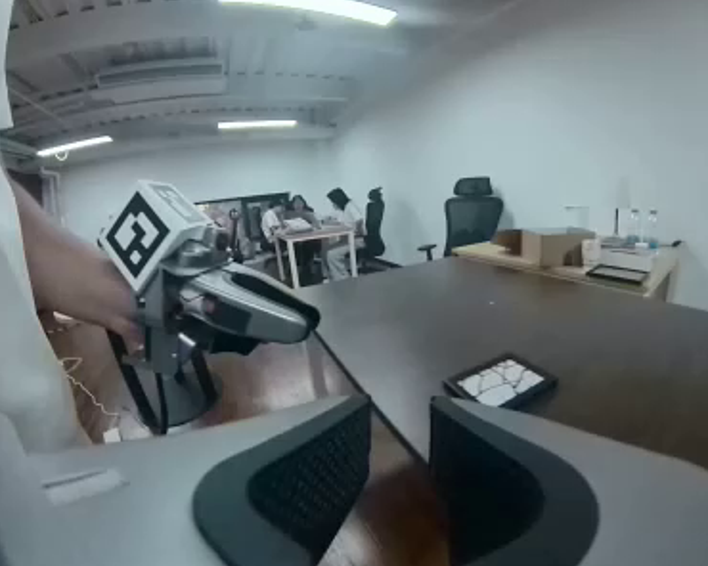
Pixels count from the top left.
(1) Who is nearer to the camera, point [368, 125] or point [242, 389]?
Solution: point [242, 389]
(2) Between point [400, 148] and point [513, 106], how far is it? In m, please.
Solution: 1.39
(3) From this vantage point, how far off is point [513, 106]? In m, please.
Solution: 1.62
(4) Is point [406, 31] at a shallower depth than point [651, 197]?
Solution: no
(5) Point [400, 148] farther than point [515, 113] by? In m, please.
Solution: 1.23
